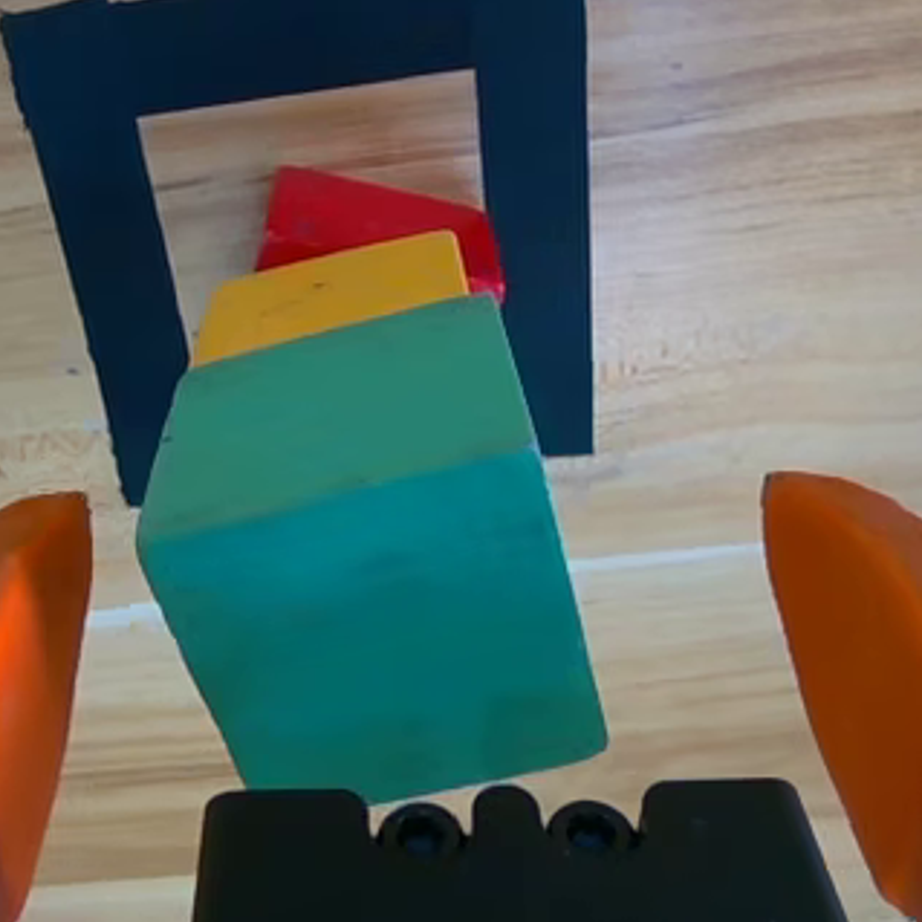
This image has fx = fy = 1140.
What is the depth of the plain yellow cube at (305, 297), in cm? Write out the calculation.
True size ≈ 3.8 cm
Edges: (203, 325), (460, 257)
Size in the image = √((460 − 203)² + (325 − 257)²) = 266 px
Distance from the camera = focal length × true size ÷ size in the image = 1140 × 3.8 ÷ 266 = 16.3 cm
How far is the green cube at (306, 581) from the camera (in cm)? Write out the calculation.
True size ≈ 3.9 cm
Edges: (166, 617), (553, 520)
Size in the image = √((553 − 166)² + (617 − 520)²) = 399 px
Distance from the camera = focal length × true size ÷ size in the image = 1140 × 3.9 ÷ 399 = 11.1 cm
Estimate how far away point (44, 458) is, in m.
0.244
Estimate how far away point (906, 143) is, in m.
0.210
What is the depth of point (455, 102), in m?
0.207
